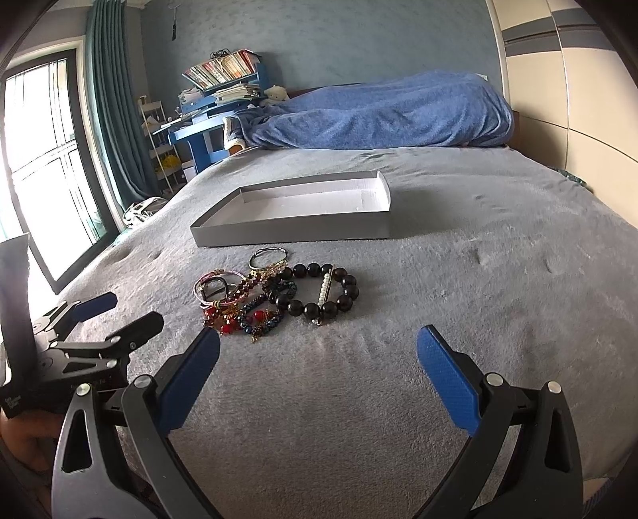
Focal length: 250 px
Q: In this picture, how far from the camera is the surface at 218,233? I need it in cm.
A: 34 centimetres
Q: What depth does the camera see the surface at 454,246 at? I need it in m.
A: 0.26 metres
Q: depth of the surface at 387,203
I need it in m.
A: 0.31 metres
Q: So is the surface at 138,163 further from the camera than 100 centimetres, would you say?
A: yes
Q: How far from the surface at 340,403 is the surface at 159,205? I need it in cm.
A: 182 centimetres
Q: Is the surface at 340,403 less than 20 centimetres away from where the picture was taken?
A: yes
